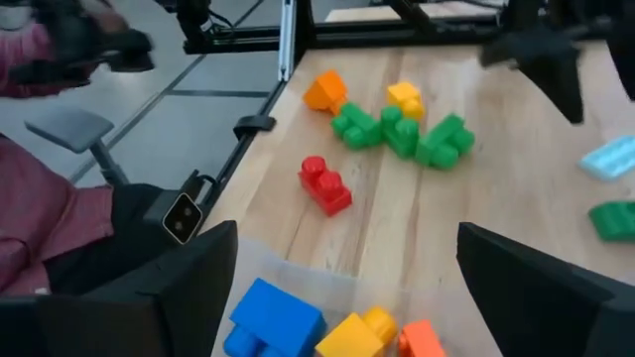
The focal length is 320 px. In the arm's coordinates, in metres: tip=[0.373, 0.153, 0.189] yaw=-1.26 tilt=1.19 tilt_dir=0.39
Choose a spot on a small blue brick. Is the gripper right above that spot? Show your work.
Small blue brick: at (609, 162)
Spot straight below the gripper: below the image
Gap right in the image ~ 0.258 m
Gap up in the image ~ 0.183 m
Image right, in the arm's axes = (cos(yaw), sin(yaw)) = (cos(-1.26), sin(-1.26)) = (0.306, -0.952)
Image up, in the arm's axes = (-sin(yaw), cos(yaw)) = (0.952, 0.306)
Move = gap right * image right + gap up * image up = 0.258 * (0.306, -0.952) + 0.183 * (0.952, 0.306) = (0.253, -0.190) m
New position = tip + move = (0.373, 0.153) + (0.253, -0.190) = (0.626, -0.037) m
Length of the move = sqrt(0.253**2 + (-0.190)**2) = 0.316 m
Lined up (within 0.02 m)? 0.316 >= 0.02, so no
